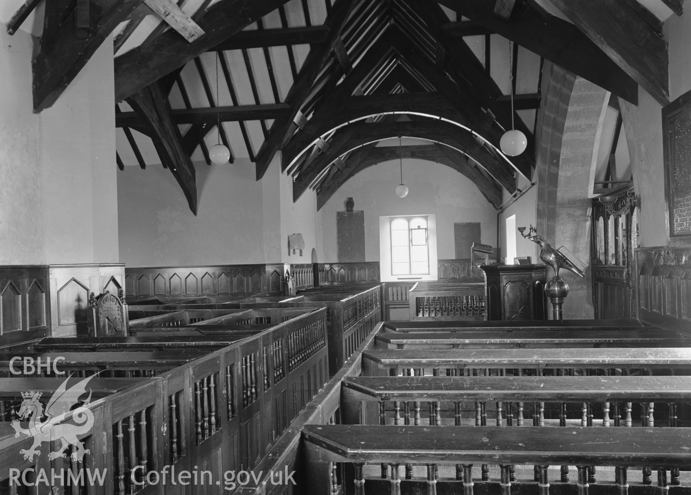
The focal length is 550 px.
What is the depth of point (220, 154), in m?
7.820
